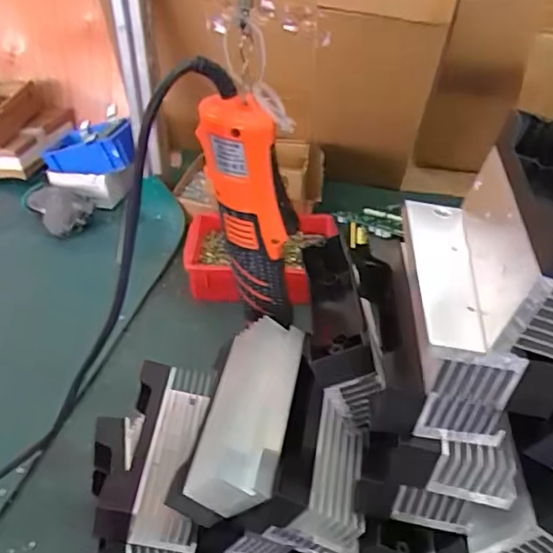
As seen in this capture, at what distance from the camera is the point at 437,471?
28.3 centimetres

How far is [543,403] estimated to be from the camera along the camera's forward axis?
25.1 centimetres

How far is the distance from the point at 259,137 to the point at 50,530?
404 mm

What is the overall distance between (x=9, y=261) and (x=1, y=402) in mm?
278

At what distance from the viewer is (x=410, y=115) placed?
1.128 m

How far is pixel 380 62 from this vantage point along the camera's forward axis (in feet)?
3.315

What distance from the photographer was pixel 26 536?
19.83 inches

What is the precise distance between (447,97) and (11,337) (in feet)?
3.115

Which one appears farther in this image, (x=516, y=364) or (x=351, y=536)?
(x=351, y=536)

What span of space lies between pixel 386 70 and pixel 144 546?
2.964 feet

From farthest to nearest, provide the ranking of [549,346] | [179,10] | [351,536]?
[179,10] → [351,536] → [549,346]

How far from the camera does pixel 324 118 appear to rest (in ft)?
4.403

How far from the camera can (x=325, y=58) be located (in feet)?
3.694

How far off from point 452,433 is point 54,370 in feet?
3.180

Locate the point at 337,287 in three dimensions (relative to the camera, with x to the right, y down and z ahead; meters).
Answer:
(0.042, 0.008, 0.389)

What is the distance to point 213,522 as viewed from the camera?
1.110 ft

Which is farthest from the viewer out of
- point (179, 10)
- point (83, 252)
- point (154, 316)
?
point (83, 252)

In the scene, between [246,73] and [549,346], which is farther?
[246,73]

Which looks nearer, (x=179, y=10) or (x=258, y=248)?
(x=258, y=248)

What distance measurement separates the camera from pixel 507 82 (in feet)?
3.123

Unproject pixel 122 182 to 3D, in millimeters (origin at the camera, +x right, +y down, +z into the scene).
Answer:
(-251, -154, 923)

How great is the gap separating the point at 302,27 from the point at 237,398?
610 mm

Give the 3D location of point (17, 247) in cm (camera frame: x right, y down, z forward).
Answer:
(-49.1, -5.5, 107.0)
